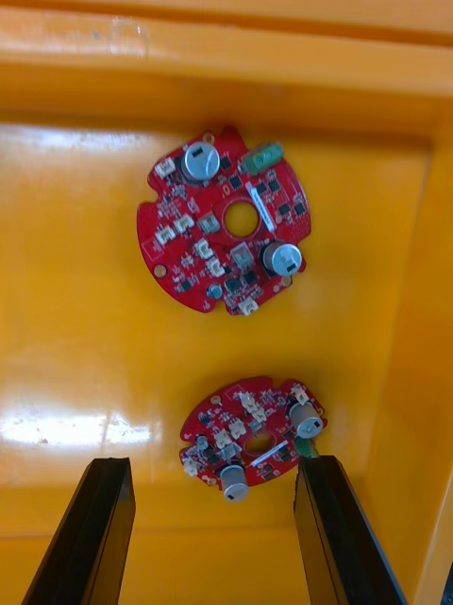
- farther of the point at (160, 481) and the point at (260, 217): The point at (160, 481).
- the point at (212, 478) depth: 24 cm.
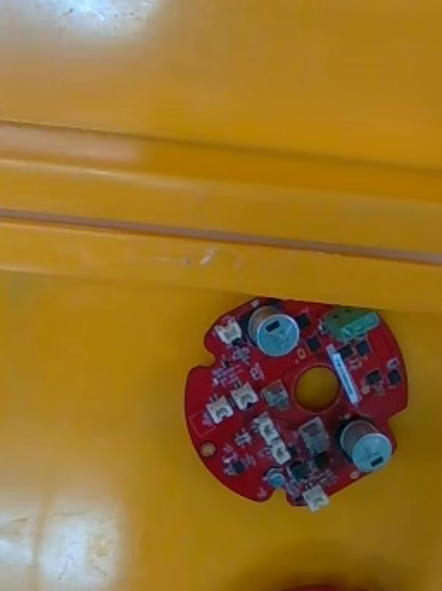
- farther of the point at (201, 101) and the point at (151, 489): The point at (151, 489).
- the point at (50, 220) depth: 19 cm.
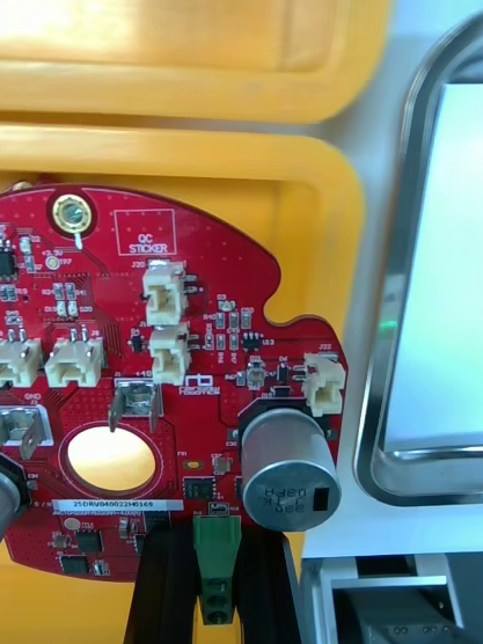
- farther of the point at (372, 211) and the point at (294, 168): The point at (372, 211).
- the point at (335, 123) depth: 22 cm.
